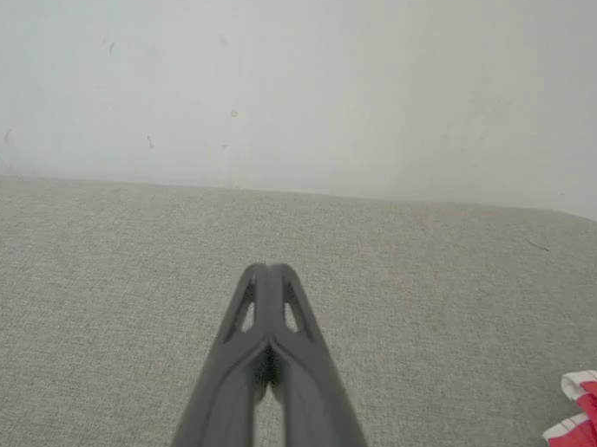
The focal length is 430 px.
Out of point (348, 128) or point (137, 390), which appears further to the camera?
point (348, 128)

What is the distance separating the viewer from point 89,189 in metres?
0.459

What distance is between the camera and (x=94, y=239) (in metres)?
0.361

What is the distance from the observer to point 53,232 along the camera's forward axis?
0.369m

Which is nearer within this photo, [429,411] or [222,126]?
[429,411]

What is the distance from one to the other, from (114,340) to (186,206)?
7.13 inches

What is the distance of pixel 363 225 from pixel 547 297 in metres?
0.158

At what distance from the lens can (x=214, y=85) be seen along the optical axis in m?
0.537

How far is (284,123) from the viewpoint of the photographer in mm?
558

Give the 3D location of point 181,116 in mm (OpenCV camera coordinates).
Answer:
(-157, -143, 566)

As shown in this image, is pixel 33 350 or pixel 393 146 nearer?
pixel 33 350

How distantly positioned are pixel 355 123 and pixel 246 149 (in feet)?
0.491

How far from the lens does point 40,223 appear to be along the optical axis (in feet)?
1.254

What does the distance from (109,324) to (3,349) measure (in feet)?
0.213

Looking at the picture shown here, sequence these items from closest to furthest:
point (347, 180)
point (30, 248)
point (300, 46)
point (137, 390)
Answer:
point (137, 390) → point (30, 248) → point (300, 46) → point (347, 180)

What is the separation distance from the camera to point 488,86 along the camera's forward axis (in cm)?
50.7

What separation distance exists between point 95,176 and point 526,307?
1.917 feet

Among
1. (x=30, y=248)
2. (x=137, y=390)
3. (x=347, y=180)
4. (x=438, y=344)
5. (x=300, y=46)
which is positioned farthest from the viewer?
(x=347, y=180)

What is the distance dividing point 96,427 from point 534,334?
28.5 centimetres

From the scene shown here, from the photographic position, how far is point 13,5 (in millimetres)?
502

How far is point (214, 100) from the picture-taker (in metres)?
0.548

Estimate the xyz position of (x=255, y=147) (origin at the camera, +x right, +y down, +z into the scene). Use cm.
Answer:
(-5.9, -10.3, 58.1)

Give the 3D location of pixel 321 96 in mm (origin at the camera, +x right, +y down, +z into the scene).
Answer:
(28, -157, 533)
